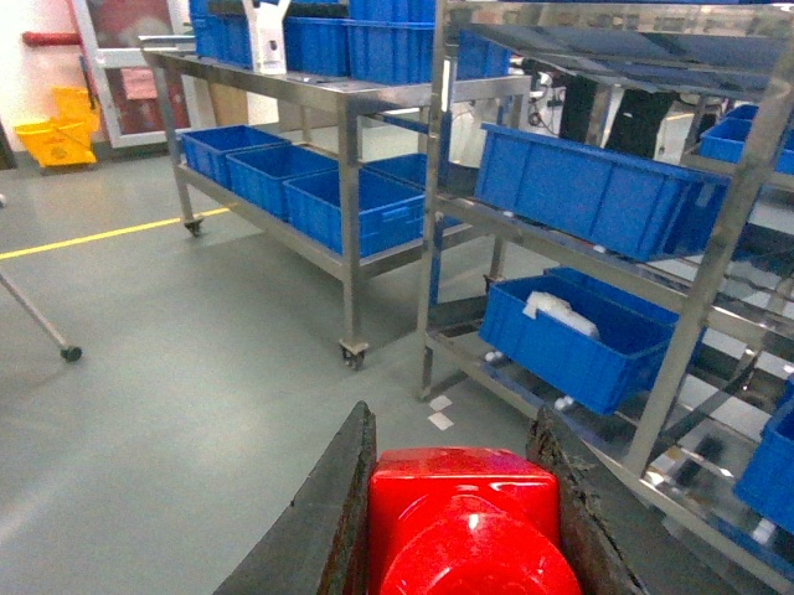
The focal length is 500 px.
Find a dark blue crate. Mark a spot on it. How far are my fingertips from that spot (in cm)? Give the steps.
Where the fingertips would meet: at (447, 423), depth ≈ 10.1 cm
Dark blue crate: at (646, 210), depth ≈ 91.3 cm
Ahead = object depth − fingertip depth = 91.3 − 10.1 = 81.2 cm
Right of the fingertips ≈ 44.1 cm
Down from the fingertips ≈ -20.9 cm
Total distance = √(ahead² + right² + down²) = √(81.2² + 44.1² + (-20.9)²) = 94.7 cm
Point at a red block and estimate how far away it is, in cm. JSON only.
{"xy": [464, 520], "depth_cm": 7.2}
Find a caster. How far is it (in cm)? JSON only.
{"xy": [70, 353], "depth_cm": 171.2}
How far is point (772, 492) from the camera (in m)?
0.946
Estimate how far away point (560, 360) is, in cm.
123.2
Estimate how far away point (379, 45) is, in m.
1.500
